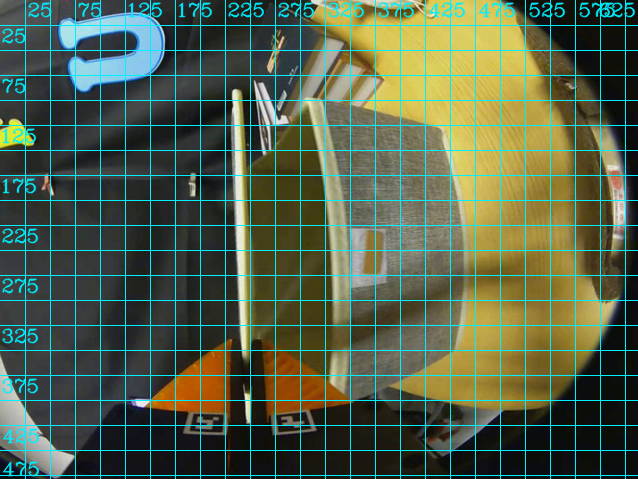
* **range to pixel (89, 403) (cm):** 56.4
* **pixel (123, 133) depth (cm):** 70.0
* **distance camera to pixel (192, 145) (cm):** 89.4
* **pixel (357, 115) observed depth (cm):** 18.5
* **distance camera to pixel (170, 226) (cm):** 94.5
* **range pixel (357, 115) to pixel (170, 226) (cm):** 98.7
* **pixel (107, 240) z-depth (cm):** 80.5
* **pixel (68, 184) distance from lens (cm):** 75.0
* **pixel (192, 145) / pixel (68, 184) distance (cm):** 63.1
